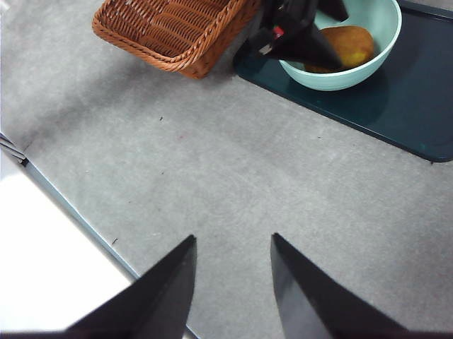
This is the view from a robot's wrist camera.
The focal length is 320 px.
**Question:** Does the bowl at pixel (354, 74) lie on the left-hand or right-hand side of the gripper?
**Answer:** right

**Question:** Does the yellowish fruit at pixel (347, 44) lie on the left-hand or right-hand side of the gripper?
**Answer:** right

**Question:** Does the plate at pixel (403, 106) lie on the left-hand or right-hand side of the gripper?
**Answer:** right

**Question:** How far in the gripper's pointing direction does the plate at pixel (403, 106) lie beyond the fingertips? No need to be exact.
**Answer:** about 0.21 meters

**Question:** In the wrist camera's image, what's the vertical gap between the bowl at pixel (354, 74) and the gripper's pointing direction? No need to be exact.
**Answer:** up: 0.05 meters

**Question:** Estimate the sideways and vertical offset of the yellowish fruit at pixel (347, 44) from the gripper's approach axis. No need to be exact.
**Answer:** right: 0.11 meters and up: 0.07 meters

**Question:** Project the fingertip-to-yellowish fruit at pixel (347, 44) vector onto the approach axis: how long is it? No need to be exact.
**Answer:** about 0.23 meters

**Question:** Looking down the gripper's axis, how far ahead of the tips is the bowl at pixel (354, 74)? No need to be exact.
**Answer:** about 0.20 meters

